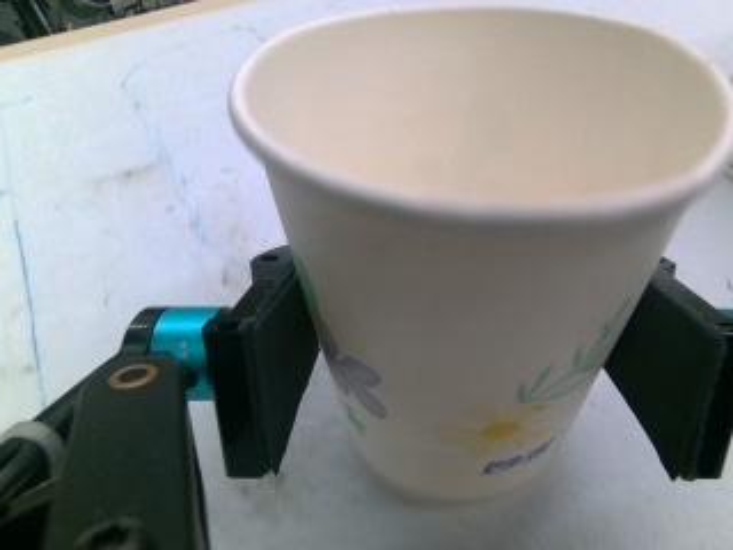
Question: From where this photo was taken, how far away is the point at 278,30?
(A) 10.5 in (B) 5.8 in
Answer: A

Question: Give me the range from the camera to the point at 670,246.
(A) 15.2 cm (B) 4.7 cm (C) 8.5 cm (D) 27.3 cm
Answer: A

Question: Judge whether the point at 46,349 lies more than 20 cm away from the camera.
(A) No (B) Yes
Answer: A

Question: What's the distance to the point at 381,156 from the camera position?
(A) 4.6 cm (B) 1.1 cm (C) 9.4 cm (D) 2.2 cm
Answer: C

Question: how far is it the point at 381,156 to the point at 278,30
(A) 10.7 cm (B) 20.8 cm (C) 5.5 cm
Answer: B

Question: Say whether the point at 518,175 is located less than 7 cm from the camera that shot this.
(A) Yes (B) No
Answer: B

